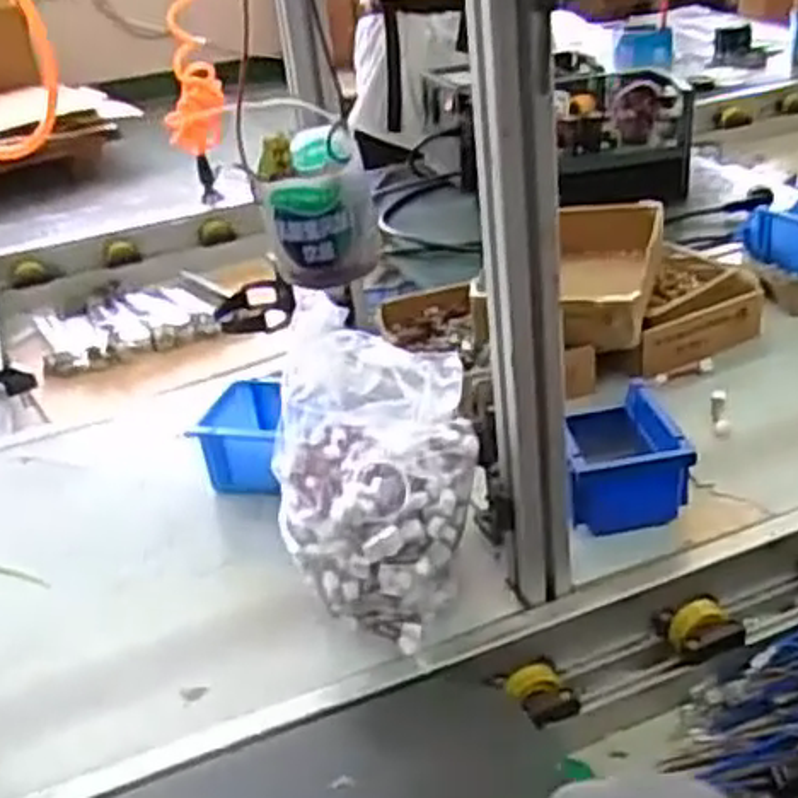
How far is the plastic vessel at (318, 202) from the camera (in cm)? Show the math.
Edge pixels: (297, 134), (345, 286)
Real size ≈ 8.9 cm
Size in pixels = √((345 - 297)² + (286 - 134)²) = 159 px
Focal length ≈ 1060 px
Distance = focal length · real size / size in pixels = 1060 · 8.9 / 159 = 59.3 cm
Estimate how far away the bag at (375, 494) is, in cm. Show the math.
Edge pixels: (306, 292), (413, 653)
Real size ≈ 28.8 cm
Size in pixels = √((413 - 306)² + (653 - 292)²) = 377 px
Distance = focal length · real size / size in pixels = 1060 · 28.8 / 377 = 81.0 cm
